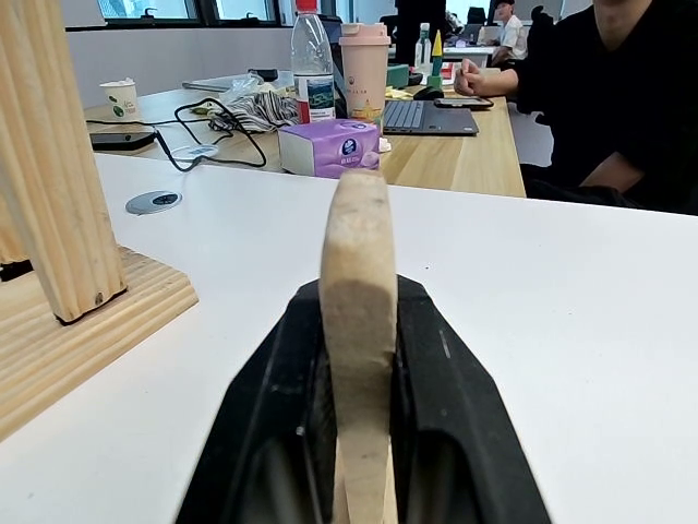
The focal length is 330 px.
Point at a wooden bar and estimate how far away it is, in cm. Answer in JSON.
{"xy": [49, 179], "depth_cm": 15.8}
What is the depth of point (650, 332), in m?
0.193
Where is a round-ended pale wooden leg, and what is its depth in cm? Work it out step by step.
Position in the image: (357, 273)
Opposite edges: (327, 347), (394, 347)
Apparent size = 394 - 327 = 67 px
Actual size ≈ 1.2 cm
Distance = focal length · actual size / apparent size = 330 · 1.2 / 67 = 5.9 cm
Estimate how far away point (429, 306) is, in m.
0.071
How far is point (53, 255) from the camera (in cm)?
16.9
